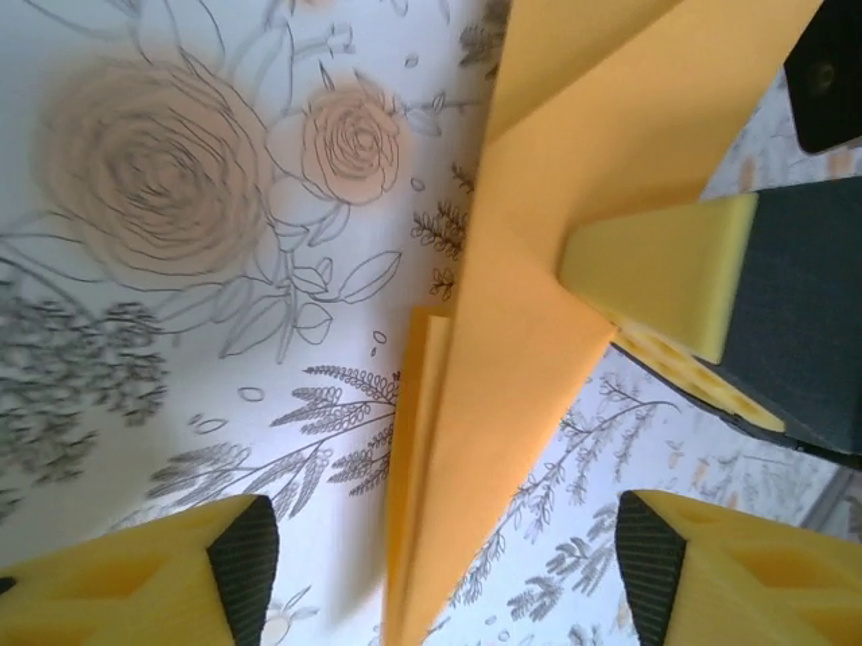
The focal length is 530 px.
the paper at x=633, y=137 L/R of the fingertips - Right
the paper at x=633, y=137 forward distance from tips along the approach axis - 61 mm
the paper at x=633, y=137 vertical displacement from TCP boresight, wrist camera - 58 mm up
